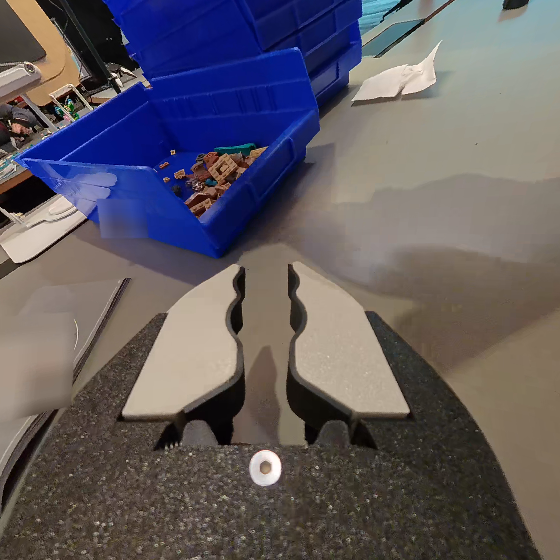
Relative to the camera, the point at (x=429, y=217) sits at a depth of 0.225 m.
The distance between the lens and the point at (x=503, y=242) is 0.193 m.
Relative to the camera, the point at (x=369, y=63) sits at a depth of 0.488 m.
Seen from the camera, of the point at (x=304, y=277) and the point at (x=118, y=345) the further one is the point at (x=118, y=345).
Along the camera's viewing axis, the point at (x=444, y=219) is 0.220 m out.
